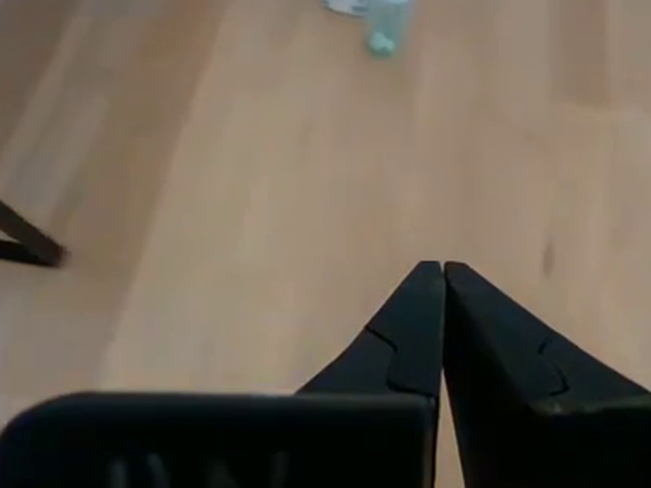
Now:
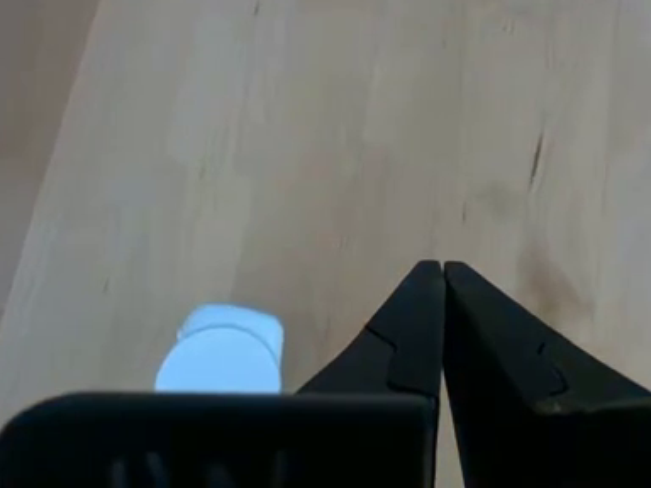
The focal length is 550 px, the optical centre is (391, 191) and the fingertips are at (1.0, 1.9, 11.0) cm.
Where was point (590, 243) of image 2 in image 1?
[608, 335]
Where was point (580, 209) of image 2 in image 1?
[595, 304]
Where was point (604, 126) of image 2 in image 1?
[608, 230]
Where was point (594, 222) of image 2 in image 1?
[609, 316]
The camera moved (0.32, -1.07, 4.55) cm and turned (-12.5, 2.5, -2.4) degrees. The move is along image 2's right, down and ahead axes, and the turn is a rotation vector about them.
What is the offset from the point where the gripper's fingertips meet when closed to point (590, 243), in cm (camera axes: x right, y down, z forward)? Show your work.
In image 1: (608, 335)
Lens distortion: small
With the camera's turn undone = (608, 335) rotated by (12.5, -2.5, 2.4) degrees = (571, 219)
Disparity in y = 219 − 243 = -24 px
Pixels from centre = 219 − 191 = 28 px
Depth = (focal length × move down − pixels from centre × move ahead) ÷ disparity = (550 × (-1.07) − 28 × 4.55) ÷ (-24) = (-588.5 − 127.4) ÷ (-24) = -715.9 ÷ (-24) = 29.8 cm
Right of the camera = (x − centre x) × depth ÷ focal length = (590 − 391) × 29.8 ÷ 550 = 10.8 cm
Down from the camera = (y − centre y) × depth ÷ focal length = (243 − 191) × 29.8 ÷ 550 = 2.8 cm
From the fingertips = (right, down, depth) − fingertips = (10.8, 2.8, 29.8) − (1.0, 1.9, 11.0) = (9.8, 0.9, 18.8) cm
Would the fingertips close on that exact spot? no
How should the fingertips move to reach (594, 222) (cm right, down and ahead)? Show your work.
In image 1: (609, 316)
Lens distortion: small
With the camera's turn undone = (609, 316) rotated by (12.5, -2.5, 2.4) degrees = (574, 201)
Disparity in y = 201 − 222 = -21 px
Pixels from centre = 201 − 191 = 10 px
Depth = (focal length × move down − pixels from centre × move ahead) ÷ disparity = (550 × (-1.07) − 10 × 4.55) ÷ (-21) = (-588.5 − 45.5) ÷ (-21) = -634 ÷ (-21) = 30.2 cm
Right of the camera = (x − centre x) × depth ÷ focal length = (594 − 391) × 30.2 ÷ 550 = 11.1 cm
Down from the camera = (y − centre y) × depth ÷ focal length = (222 − 191) × 30.2 ÷ 550 = 1.7 cm
From the fingertips = (right, down, depth) − fingertips = (11.1, 1.7, 30.2) − (1.0, 1.9, 11.0) = (10.1, -0.2, 19.2) cm
Would the fingertips close on that exact spot? no
